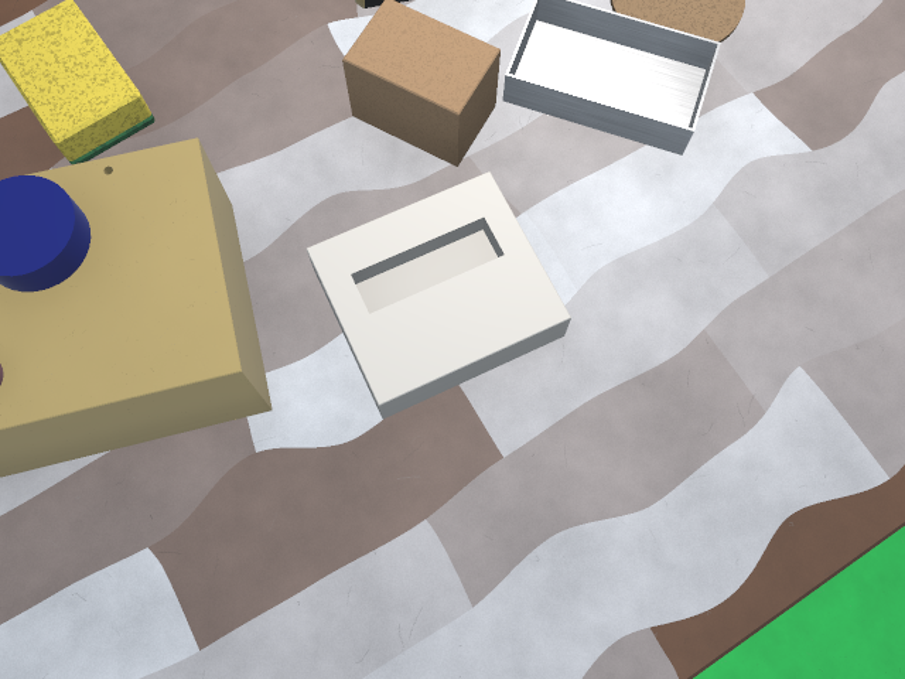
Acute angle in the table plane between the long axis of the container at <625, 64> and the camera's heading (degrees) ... 71
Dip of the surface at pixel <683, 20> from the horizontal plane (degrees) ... 0
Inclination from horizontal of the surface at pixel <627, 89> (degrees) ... 0
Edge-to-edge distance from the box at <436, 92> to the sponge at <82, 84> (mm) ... 124
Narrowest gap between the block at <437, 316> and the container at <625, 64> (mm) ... 68
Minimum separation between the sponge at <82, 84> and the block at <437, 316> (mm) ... 145
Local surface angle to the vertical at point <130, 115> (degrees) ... 0
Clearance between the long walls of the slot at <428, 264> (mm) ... 26
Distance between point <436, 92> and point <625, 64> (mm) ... 147
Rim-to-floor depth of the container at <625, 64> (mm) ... 25
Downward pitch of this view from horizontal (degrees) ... 71
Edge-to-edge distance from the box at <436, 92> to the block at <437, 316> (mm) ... 26
